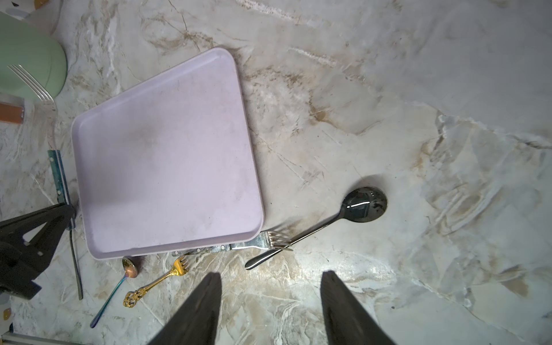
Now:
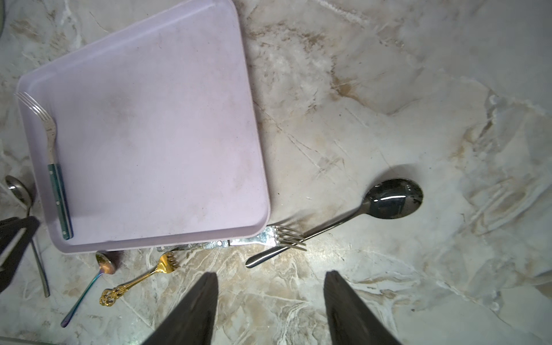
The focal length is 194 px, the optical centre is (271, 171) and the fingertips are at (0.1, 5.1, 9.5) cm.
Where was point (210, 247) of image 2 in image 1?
[215, 251]
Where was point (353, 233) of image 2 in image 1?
[334, 236]
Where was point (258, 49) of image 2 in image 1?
[252, 88]
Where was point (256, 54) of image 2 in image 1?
[251, 91]
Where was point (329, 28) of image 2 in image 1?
[305, 70]
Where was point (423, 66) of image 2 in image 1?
[382, 95]
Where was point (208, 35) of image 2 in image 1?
[214, 79]
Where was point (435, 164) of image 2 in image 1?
[399, 174]
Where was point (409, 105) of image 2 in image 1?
[373, 126]
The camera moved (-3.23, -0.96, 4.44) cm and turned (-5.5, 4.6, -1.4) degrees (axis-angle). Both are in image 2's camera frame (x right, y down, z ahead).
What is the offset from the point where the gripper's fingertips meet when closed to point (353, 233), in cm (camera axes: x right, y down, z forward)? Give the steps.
In image 1: (334, 236)
Lens distortion: small
Corrected for the turn = (334, 236) rotated by (5.5, -4.6, 1.4) degrees = (314, 216)
Parallax in x = 314 - 353 = -39 px
Pixels from centre = 314 - 271 = 43 px
Depth = (focal length × move right - pixels from centre × move ahead) / parallax = (194 × (-3.23) - 43 × 4.44) / (-39) = (-626.62 - 190.92) / (-39) = -817.54 / (-39) = 21.0 cm
Right of the camera ≈ 8.8 cm
Down from the camera ≈ 6.3 cm
From the fingertips = (right, down, depth) - fingertips = (8.8, 6.3, 21.0) - (0.1, 5.1, 9.5) = (8.7, 1.2, 11.5) cm
Would the fingertips close on that exact spot? no
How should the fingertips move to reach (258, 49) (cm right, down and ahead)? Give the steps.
In image 1: (252, 88)
Lens distortion: small
Corrected for the turn = (252, 88) rotated by (5.5, -4.6, 1.4) degrees = (237, 63)
Parallax in x = 237 - 258 = -21 px
Pixels from centre = 237 - 271 = -34 px
Depth = (focal length × move right - pixels from centre × move ahead) / parallax = (194 × (-3.23) - (-34) × 4.44) / (-21) = (-626.62 - (-150.96)) / (-21) = -475.66 / (-21) = 22.7 cm
Right of the camera ≈ -1.5 cm
Down from the camera ≈ -13.3 cm
From the fingertips = (right, down, depth) - fingertips = (-1.5, -13.3, 22.7) - (0.1, 5.1, 9.5) = (-1.6, -18.4, 13.2) cm
Would the fingertips close on that exact spot? no
